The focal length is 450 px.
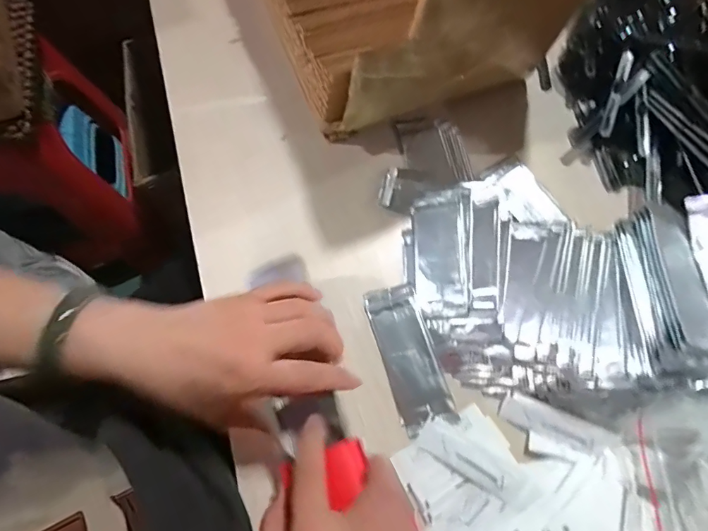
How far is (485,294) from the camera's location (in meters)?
0.399

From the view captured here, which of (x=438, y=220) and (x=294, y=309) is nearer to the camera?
(x=294, y=309)

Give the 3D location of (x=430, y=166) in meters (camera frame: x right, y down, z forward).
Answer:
(0.081, -0.104, 0.470)

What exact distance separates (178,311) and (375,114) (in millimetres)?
262

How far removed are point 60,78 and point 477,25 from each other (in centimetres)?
79.3

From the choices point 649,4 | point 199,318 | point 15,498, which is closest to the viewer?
point 15,498

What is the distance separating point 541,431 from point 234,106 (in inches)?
17.56

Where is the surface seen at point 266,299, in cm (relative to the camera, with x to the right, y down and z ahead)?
(-6.3, 2.5, 32.3)

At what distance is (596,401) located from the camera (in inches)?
15.26

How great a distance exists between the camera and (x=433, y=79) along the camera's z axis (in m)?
0.417

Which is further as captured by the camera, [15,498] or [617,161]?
[617,161]

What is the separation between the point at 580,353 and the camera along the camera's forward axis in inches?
13.85

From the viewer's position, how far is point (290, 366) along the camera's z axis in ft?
0.989

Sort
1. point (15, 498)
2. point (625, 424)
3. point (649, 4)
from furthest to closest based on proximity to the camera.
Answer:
1. point (649, 4)
2. point (625, 424)
3. point (15, 498)

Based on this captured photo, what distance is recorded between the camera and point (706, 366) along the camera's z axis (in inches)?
12.89

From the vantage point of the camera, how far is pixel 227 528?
333mm

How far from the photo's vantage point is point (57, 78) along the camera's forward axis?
2.656 ft

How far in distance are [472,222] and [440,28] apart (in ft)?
0.553

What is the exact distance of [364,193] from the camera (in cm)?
46.5

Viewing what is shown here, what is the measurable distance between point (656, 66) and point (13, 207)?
3.084 feet

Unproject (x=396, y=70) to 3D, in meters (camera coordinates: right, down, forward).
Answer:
(0.036, -0.166, 0.380)

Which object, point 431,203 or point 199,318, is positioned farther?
point 431,203
